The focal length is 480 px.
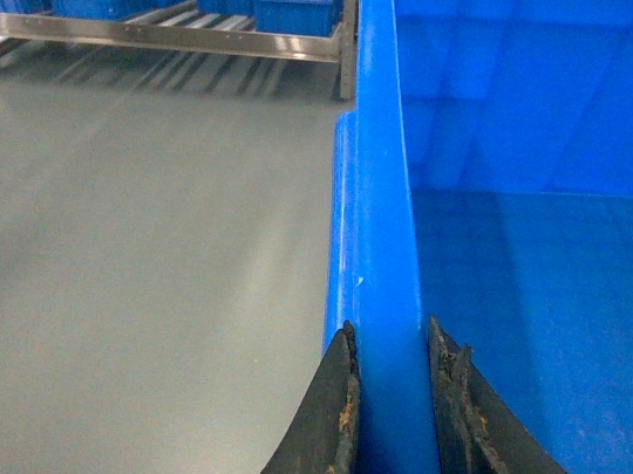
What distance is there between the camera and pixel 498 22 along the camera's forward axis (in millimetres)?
230

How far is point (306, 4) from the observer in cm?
190.8

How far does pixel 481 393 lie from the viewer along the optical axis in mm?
74

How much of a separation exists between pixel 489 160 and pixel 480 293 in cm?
9.0

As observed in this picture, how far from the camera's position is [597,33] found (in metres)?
0.23

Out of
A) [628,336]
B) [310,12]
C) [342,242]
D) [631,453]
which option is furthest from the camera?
[310,12]

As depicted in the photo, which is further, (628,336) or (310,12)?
(310,12)

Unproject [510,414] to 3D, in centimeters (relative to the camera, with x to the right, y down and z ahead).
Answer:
(3.0, 2.8, 7.1)

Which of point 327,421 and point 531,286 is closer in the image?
point 327,421

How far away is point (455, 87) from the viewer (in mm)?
264

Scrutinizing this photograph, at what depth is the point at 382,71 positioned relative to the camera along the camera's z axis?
163 mm

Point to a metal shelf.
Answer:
[164,39]

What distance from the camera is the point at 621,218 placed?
0.32 meters

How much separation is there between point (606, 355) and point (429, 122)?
171 millimetres

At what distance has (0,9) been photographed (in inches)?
84.01

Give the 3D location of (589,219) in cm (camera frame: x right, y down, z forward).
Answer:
(18.9, -1.2, 31.4)

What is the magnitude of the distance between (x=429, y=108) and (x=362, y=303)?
0.671 ft

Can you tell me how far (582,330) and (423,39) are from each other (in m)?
0.19
